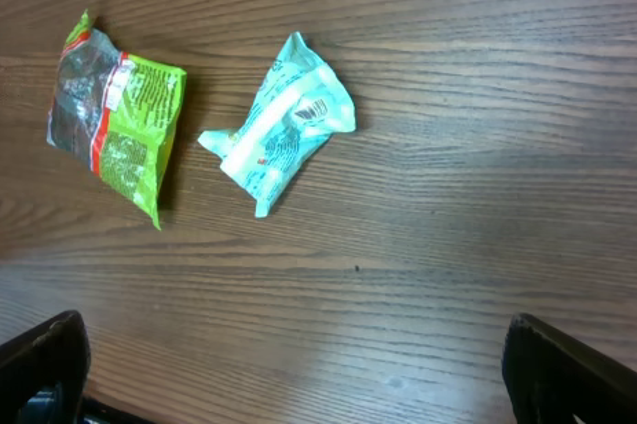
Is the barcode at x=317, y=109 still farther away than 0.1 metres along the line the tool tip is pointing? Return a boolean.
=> True
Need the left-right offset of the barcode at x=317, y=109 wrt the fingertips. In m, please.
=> I'd say 0.016 metres to the right.
